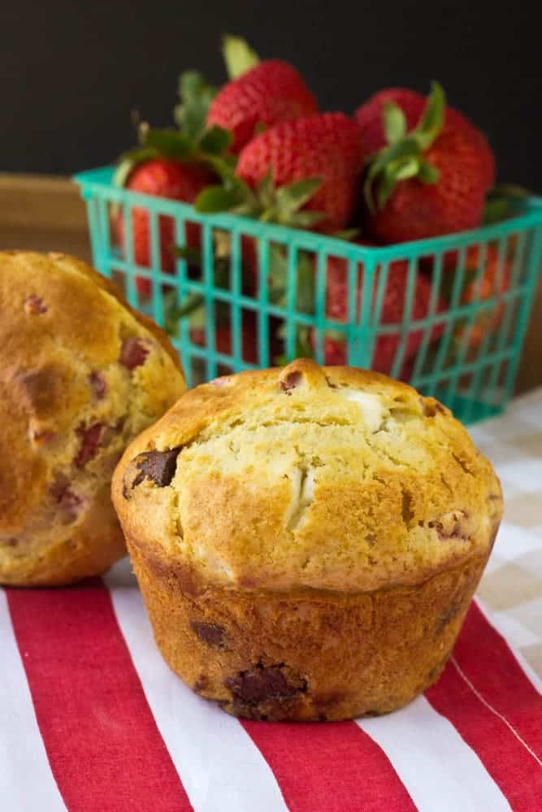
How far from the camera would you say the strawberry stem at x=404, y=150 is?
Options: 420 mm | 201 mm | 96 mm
420 mm

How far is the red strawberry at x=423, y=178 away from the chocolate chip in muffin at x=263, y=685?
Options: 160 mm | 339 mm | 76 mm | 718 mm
160 mm

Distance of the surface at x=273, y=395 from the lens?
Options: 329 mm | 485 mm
329 mm

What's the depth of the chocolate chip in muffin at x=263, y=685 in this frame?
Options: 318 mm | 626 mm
318 mm

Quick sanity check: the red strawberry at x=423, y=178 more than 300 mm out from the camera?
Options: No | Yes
Yes

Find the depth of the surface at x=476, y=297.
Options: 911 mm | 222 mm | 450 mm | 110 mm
450 mm

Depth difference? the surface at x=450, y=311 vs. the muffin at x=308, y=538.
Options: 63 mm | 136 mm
136 mm

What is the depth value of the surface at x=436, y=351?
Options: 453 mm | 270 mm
453 mm

